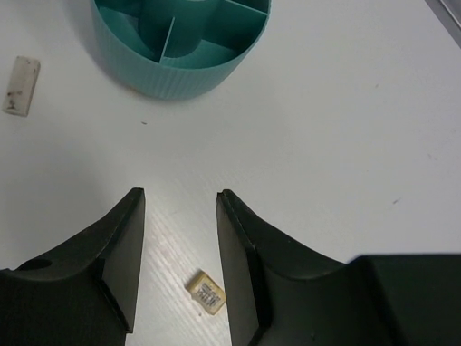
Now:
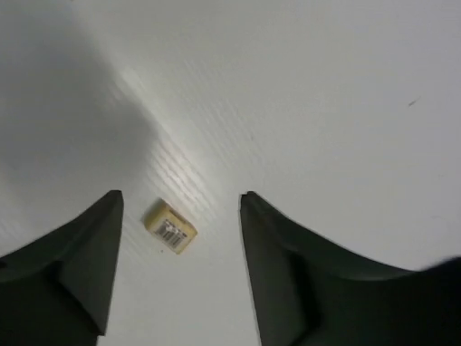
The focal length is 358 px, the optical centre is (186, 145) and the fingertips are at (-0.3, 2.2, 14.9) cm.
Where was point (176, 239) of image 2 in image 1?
[212, 300]
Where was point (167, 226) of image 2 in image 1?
[204, 289]
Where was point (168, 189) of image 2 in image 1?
[205, 261]
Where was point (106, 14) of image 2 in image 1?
[165, 136]
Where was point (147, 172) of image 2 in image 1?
[189, 247]
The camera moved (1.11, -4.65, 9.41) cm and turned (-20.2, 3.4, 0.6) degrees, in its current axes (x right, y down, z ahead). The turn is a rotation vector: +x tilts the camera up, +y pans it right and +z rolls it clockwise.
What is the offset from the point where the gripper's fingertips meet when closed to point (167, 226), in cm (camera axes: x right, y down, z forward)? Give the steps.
In image 1: (204, 289)
Lens distortion: small
Corrected for the turn = (204, 289) rotated by (20.2, -3.4, -0.6) degrees = (183, 156)
Shift in y = 156 - 226 = -70 px
Pixels from centre = 156 - 145 = 11 px
Depth = (focal length * move down - pixels from centre * move ahead) / shift = (358 * (-4.65) - 11 * 9.41) / (-70) = (-1664.7 - 103.51) / (-70) = -1768.21 / (-70) = 25.3 cm
Right of the camera = (x - centre x) * depth / focal length = (167 - 186) * 25.3 / 358 = -1.3 cm
Down from the camera = (y - centre y) * depth / focal length = (226 - 145) * 25.3 / 358 = 5.7 cm
From the fingertips = (right, down, depth) - fingertips = (-1.3, 5.7, 25.3) - (-0.3, 2.2, 14.9) = (-1.0, 3.5, 10.4) cm
Is that point where the fingertips would close? no
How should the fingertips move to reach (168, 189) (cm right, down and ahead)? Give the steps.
In image 1: (205, 261)
Lens distortion: small
Corrected for the turn = (205, 261) rotated by (20.2, -3.4, -0.6) degrees = (184, 131)
Shift in y = 131 - 189 = -58 px
Pixels from centre = 131 - 145 = -14 px
Depth = (focal length * move down - pixels from centre * move ahead) / shift = (358 * (-4.65) - (-14) * 9.41) / (-58) = (-1664.7 - (-131.74)) / (-58) = -1532.96 / (-58) = 26.4 cm
Right of the camera = (x - centre x) * depth / focal length = (168 - 186) * 26.4 / 358 = -1.3 cm
Down from the camera = (y - centre y) * depth / focal length = (189 - 145) * 26.4 / 358 = 3.2 cm
From the fingertips = (right, down, depth) - fingertips = (-1.3, 3.2, 26.4) - (-0.3, 2.2, 14.9) = (-1.0, 1.0, 11.5) cm
Is that point where the fingertips would close? no
